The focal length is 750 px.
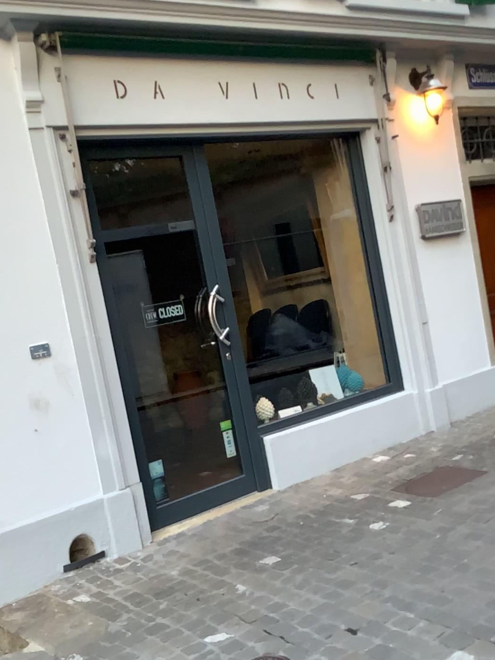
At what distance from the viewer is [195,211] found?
16.1 ft

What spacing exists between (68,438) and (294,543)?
4.52 ft

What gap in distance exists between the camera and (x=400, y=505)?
4220mm

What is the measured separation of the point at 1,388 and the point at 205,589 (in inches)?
59.5

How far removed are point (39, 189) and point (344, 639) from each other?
2821 mm

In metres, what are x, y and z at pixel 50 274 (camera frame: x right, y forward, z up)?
(-1.10, 4.18, 0.31)

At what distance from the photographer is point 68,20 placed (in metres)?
4.20

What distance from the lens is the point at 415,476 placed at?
4.69 m

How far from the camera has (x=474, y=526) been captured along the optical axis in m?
3.71

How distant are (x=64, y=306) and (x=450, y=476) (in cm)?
250

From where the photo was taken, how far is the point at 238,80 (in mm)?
4923

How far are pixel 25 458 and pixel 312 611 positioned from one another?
5.88ft

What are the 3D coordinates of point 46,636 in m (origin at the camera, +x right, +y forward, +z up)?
(-0.90, 3.32, -1.37)

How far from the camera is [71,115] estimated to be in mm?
4251

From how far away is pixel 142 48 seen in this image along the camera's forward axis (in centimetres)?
462

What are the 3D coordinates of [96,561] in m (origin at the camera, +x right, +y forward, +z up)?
(-0.83, 4.11, -1.28)

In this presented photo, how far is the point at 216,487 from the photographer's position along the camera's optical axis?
193 inches
